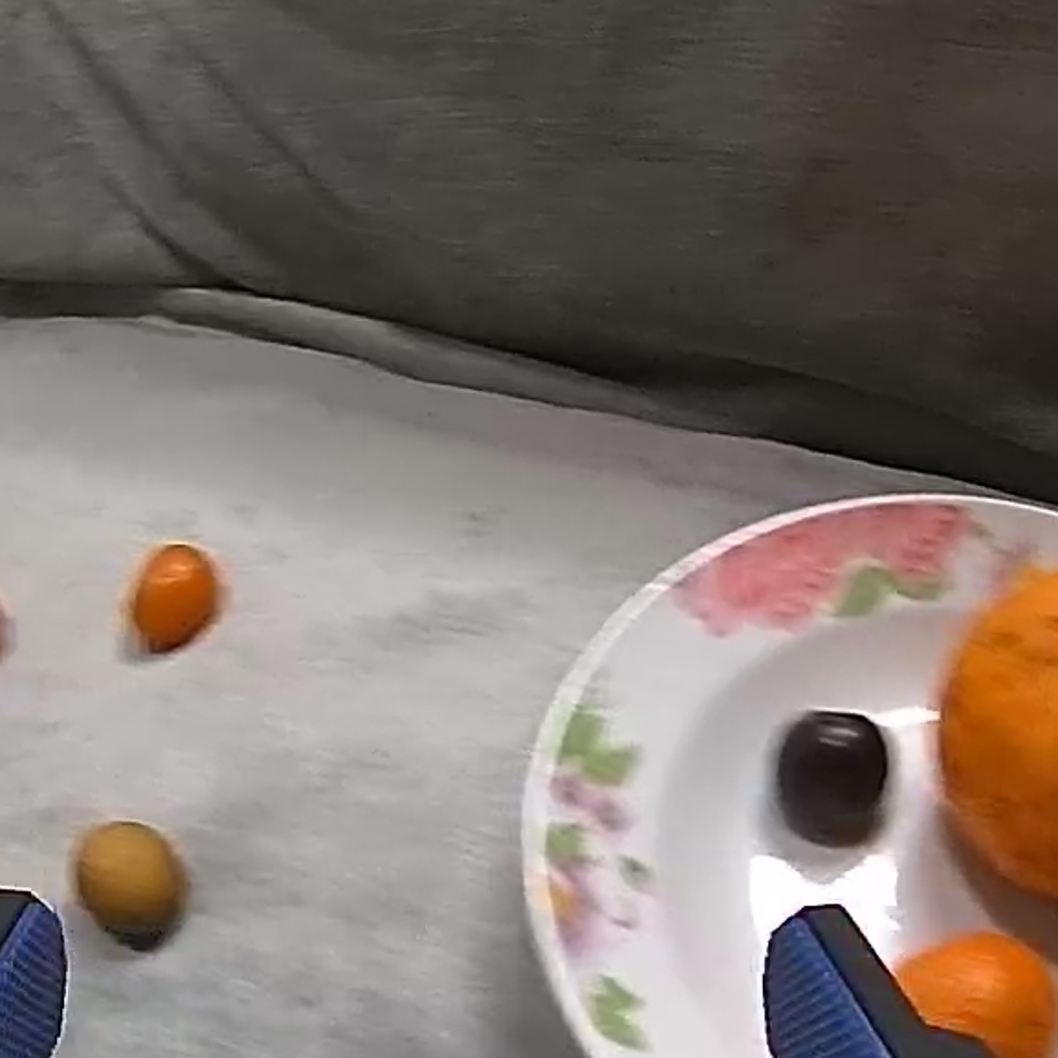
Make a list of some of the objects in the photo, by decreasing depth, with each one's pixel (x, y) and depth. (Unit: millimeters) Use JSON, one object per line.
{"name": "orange cherry tomato", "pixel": [175, 596], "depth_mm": 304}
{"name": "yellow-brown round fruit", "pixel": [127, 875], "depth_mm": 235}
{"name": "dark round fruit", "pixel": [833, 769], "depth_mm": 216}

